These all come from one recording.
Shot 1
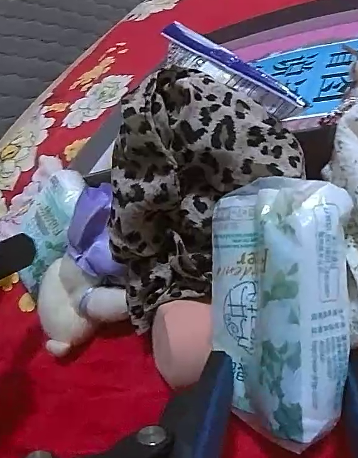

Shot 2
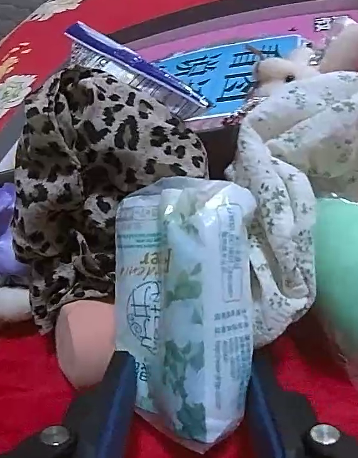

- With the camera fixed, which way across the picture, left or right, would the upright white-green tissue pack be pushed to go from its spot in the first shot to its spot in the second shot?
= left
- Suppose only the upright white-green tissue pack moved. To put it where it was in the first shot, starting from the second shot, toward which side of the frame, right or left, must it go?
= right
